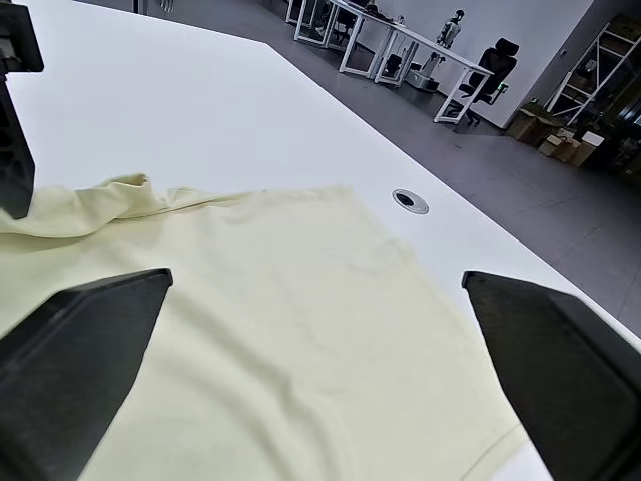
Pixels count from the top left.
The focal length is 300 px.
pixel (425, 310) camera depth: 29 centimetres
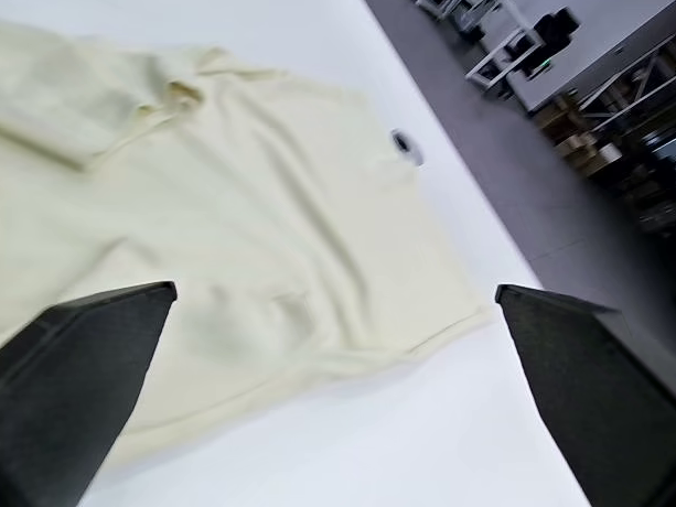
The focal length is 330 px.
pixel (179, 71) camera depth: 26 centimetres
